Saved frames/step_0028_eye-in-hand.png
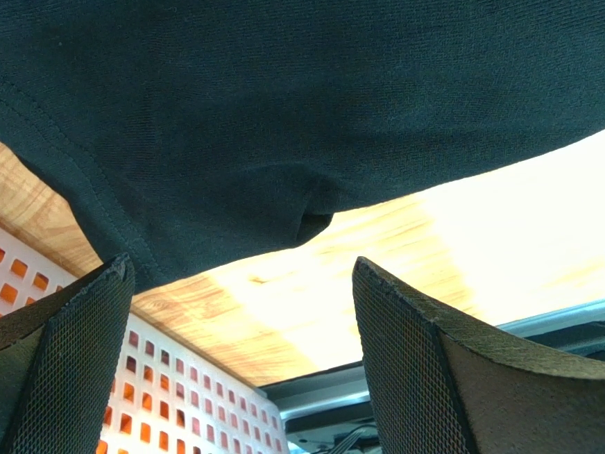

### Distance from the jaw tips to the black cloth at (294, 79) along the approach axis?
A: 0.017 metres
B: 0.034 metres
A: 0.017 metres

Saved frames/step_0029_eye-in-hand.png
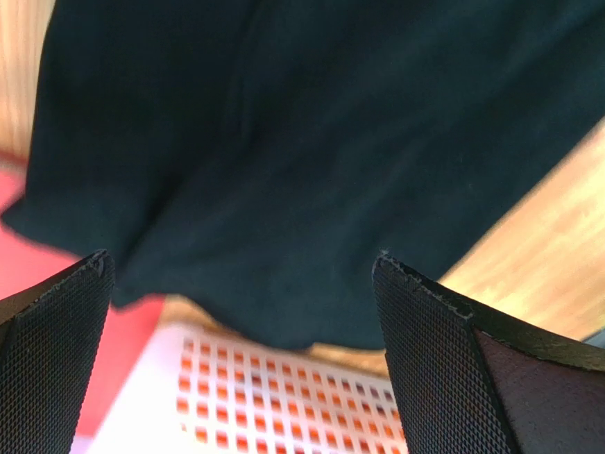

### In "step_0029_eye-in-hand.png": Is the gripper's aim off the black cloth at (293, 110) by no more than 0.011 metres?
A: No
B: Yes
A: No

